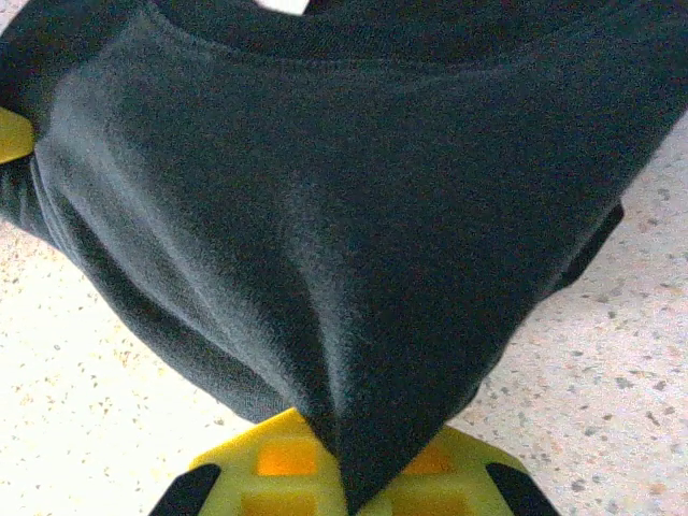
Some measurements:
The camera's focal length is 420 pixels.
For alignment with the t-shirt at (443, 210), is a left correction of the hand required? Return a boolean. Answer: False
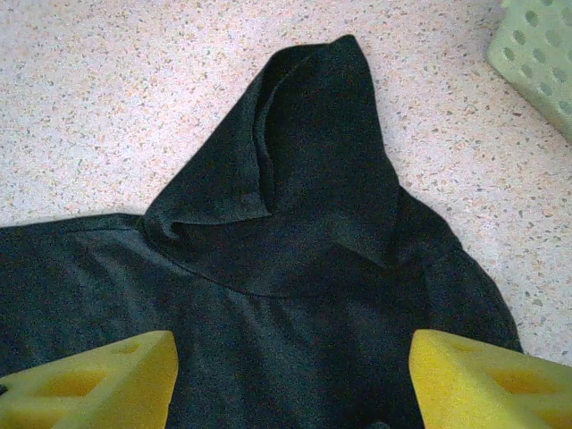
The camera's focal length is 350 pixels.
For alignment with the pale green lattice basket at (531, 46), is a left correction of the hand required? Return a boolean. Answer: False
